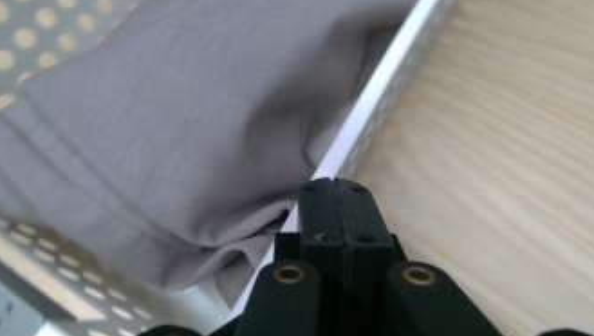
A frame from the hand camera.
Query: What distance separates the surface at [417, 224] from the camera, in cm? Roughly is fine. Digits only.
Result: 18
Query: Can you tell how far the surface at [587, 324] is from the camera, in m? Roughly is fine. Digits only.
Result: 0.16
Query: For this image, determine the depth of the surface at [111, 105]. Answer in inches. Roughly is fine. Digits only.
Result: 8
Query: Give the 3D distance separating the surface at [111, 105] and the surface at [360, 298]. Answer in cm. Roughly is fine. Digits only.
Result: 17
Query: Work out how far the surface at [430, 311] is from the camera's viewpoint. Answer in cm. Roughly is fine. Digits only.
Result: 6
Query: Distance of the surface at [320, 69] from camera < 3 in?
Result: no
